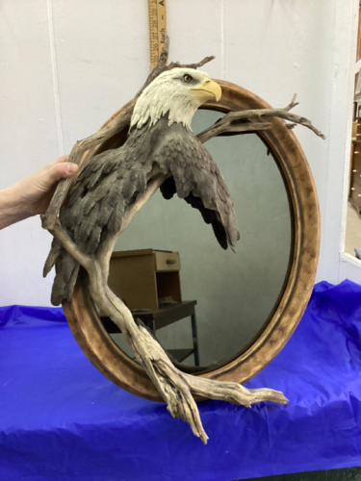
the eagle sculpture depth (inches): 27.1
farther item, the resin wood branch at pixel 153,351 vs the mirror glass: mirror glass
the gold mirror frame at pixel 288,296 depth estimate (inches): 32.8
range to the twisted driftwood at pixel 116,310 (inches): 28.5
